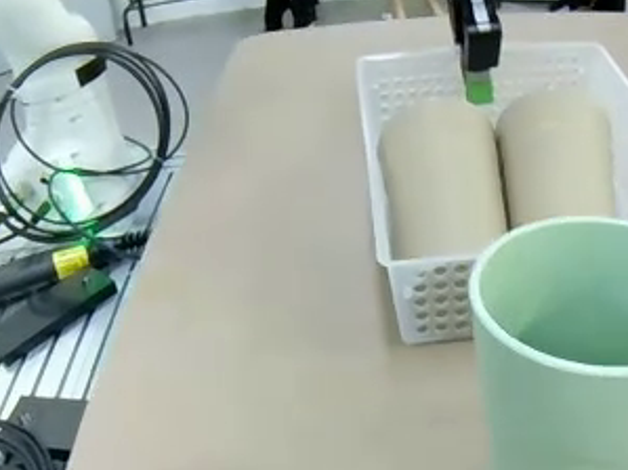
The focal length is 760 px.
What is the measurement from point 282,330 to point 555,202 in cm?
19.2

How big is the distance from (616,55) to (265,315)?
58.3 centimetres

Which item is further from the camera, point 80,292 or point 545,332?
point 80,292

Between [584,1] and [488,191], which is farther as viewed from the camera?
[584,1]

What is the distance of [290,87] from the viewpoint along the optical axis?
853mm

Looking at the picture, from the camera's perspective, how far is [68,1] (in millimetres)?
3953

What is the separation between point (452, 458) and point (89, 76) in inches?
26.29

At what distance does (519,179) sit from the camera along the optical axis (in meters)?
0.473

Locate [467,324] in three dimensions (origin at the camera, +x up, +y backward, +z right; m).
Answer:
(-0.053, -0.453, 0.092)

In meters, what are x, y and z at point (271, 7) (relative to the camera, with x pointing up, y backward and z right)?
(1.094, -3.570, -0.221)

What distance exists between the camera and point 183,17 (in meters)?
4.297

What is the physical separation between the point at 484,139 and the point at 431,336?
0.137 meters

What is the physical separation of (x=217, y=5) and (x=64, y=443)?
3.925m

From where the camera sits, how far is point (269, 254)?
57.0cm

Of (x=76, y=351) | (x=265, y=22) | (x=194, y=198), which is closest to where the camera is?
(x=194, y=198)

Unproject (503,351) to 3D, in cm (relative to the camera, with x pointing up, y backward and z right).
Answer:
(-3.5, -22.6, 5.7)

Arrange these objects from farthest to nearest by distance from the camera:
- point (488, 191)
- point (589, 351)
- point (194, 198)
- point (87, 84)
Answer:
1. point (87, 84)
2. point (194, 198)
3. point (488, 191)
4. point (589, 351)

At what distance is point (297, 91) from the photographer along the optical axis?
844 mm

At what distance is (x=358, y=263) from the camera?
0.545 m

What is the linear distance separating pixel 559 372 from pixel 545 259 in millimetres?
73

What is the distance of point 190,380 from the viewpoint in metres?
0.467

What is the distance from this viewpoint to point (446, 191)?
18.14 inches

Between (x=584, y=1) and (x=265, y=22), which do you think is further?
(x=265, y=22)
